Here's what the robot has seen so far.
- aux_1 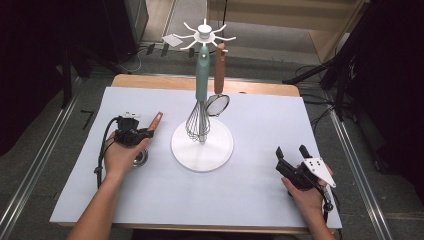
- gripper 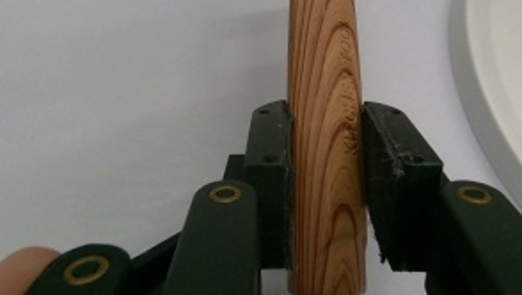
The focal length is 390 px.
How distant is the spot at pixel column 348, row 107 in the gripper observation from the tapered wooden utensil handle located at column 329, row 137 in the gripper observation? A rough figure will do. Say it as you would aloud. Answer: one centimetre
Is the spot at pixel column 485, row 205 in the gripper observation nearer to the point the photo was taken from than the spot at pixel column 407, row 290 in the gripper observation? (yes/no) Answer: yes
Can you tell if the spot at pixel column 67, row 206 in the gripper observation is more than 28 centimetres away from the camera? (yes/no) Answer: no
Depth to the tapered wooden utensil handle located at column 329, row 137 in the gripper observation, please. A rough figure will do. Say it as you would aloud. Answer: nine centimetres
